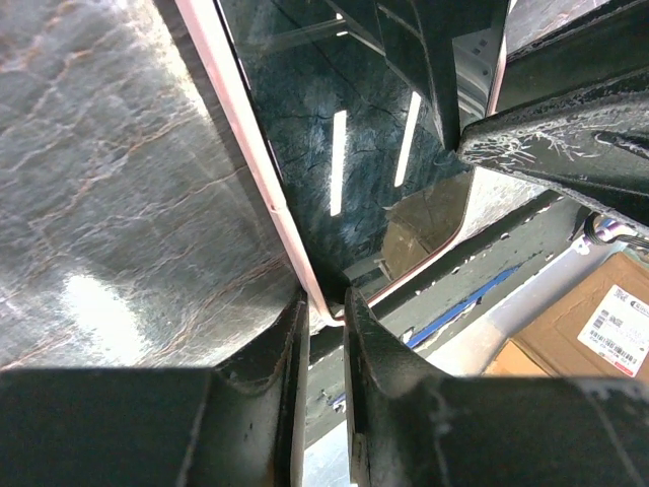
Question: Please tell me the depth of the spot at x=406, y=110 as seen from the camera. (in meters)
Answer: 0.110 m

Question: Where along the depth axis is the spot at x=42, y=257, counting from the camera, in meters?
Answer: 0.078 m

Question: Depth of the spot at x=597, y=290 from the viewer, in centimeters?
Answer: 57.3 cm

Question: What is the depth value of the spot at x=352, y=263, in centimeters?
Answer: 14.4 cm

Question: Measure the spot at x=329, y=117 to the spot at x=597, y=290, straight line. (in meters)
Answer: 0.624 m

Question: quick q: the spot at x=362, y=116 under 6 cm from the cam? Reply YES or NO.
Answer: NO

